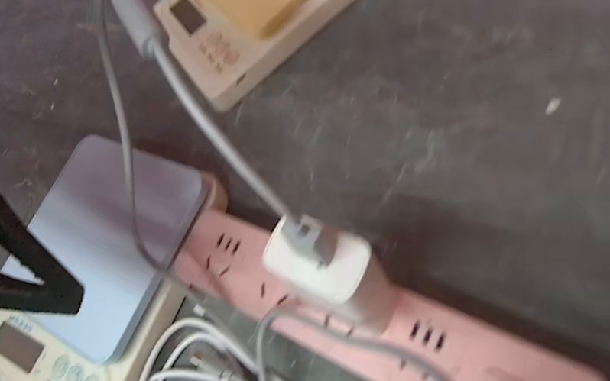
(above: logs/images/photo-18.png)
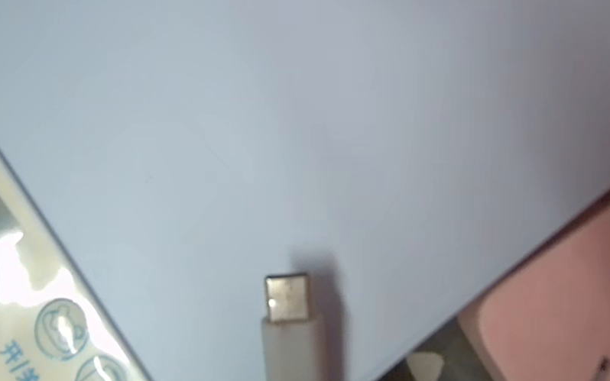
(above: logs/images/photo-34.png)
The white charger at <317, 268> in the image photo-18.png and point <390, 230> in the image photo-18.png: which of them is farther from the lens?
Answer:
point <390, 230> in the image photo-18.png
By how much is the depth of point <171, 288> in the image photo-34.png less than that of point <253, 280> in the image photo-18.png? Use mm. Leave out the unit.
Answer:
195
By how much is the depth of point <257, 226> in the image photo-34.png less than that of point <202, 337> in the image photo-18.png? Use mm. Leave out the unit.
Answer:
218
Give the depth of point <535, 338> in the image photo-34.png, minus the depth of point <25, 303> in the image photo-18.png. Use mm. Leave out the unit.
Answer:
-115
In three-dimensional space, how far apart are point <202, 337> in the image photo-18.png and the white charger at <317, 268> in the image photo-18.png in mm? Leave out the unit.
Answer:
133
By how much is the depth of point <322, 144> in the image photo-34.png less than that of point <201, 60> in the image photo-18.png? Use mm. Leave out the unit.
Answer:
305
